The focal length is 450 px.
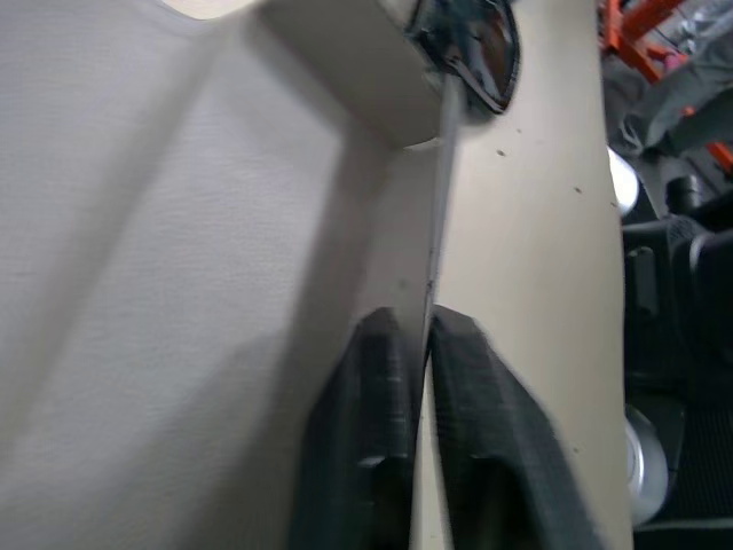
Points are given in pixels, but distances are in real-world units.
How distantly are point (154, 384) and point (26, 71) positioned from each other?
0.239 feet

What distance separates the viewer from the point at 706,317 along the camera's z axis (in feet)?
0.87

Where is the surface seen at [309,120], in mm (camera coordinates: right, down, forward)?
(-16, -45, 128)

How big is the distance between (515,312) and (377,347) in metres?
0.08

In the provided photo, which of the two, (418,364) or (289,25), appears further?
(289,25)

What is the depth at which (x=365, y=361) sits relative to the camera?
2.90 inches

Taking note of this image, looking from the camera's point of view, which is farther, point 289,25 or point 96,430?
point 289,25

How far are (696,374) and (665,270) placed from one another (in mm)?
66

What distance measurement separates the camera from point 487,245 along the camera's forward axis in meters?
0.15

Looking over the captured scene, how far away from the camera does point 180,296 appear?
0.312 ft

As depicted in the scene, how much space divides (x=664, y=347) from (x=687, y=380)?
2.6cm

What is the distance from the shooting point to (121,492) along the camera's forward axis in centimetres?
7.9

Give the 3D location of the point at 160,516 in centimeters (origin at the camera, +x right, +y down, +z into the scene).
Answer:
(-3.7, 4.3, 8.1)

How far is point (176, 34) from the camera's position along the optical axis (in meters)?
0.12

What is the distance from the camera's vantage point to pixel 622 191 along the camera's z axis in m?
0.36

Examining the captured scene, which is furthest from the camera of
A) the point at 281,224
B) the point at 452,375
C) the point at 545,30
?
the point at 545,30

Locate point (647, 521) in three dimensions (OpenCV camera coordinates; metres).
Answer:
(0.174, 0.151, 0.276)

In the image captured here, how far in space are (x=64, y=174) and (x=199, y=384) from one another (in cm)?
5.2

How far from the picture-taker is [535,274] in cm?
15.4

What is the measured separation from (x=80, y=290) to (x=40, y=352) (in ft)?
0.04

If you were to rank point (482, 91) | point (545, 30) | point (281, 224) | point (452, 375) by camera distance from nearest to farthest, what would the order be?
point (452, 375) → point (281, 224) → point (482, 91) → point (545, 30)

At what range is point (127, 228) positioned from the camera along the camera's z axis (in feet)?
0.31

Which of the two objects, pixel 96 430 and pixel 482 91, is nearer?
pixel 96 430
